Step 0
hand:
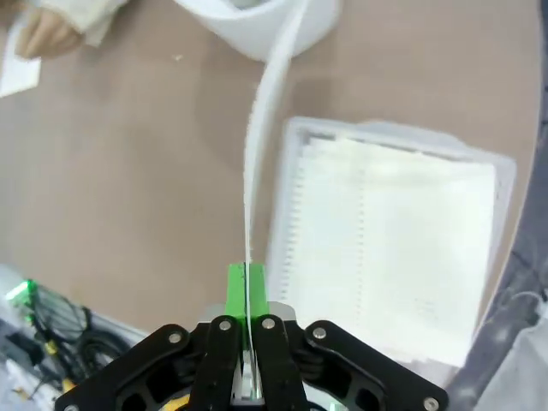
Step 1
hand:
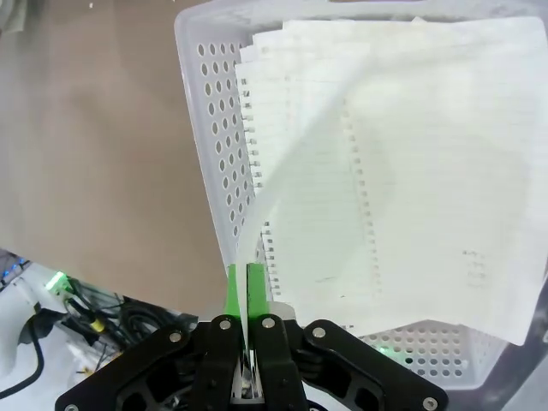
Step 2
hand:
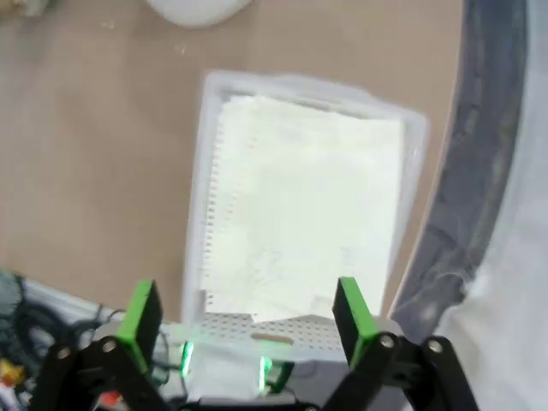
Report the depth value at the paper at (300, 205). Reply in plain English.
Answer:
I'd say 33.9 cm.
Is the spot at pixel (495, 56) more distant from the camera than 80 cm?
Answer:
yes
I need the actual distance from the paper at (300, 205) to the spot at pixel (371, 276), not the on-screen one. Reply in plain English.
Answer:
Somewhere around 11.7 cm.
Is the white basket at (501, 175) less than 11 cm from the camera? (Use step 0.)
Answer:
no
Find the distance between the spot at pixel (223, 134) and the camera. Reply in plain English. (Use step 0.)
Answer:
33.3 cm from the camera.
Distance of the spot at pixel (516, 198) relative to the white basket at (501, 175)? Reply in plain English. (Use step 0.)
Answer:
Around 5.7 cm.
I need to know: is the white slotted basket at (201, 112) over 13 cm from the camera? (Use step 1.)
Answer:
yes
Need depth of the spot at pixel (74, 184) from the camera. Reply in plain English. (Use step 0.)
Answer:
It's roughly 38.9 cm from the lens.
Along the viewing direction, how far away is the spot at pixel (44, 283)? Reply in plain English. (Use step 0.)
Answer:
Roughly 45.4 cm from the viewpoint.
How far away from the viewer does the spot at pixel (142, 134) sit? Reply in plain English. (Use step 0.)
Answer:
The spot at pixel (142, 134) sits about 35.1 cm away.
